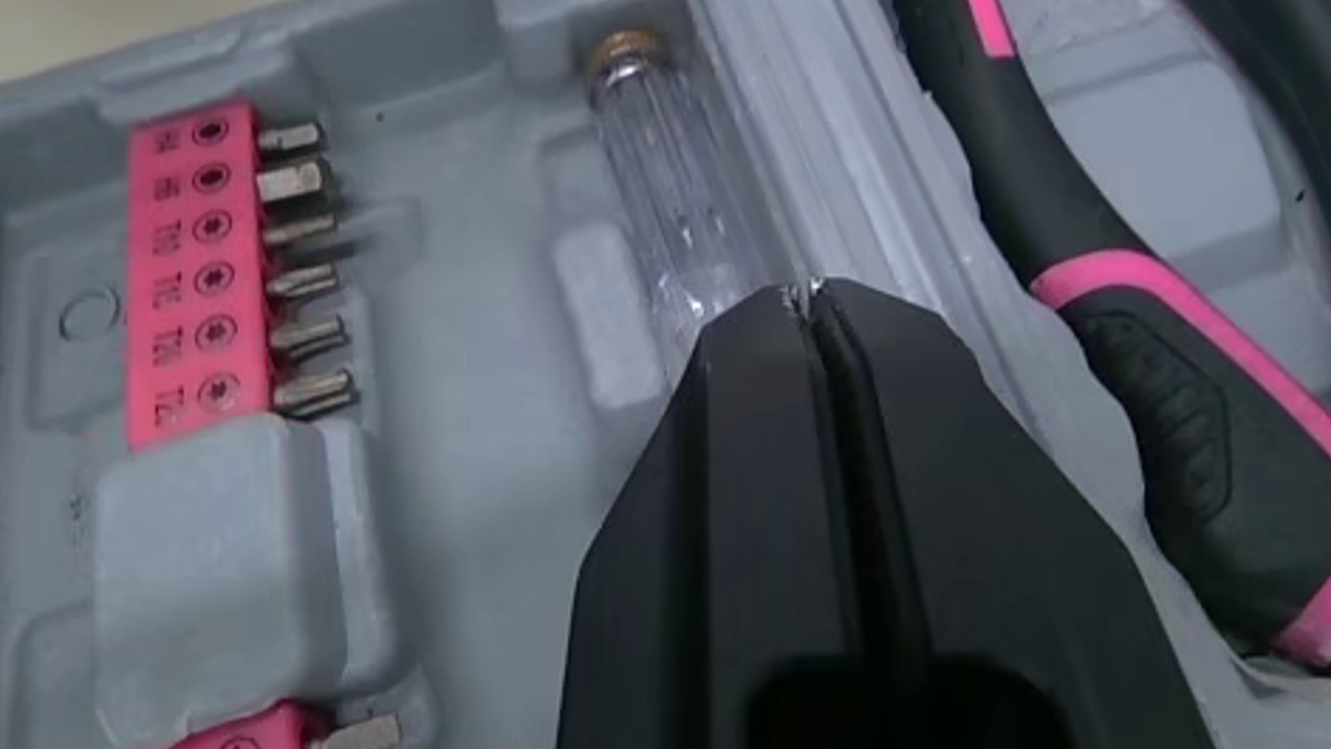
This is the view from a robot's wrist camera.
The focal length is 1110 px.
Where along the depth axis is the pink bit strips, counting from the camera? Reply in plain English.

13.4 centimetres or so.

Determine the physical width of the pink bit strips. Reply in plain English.

Just about 1.7 centimetres.

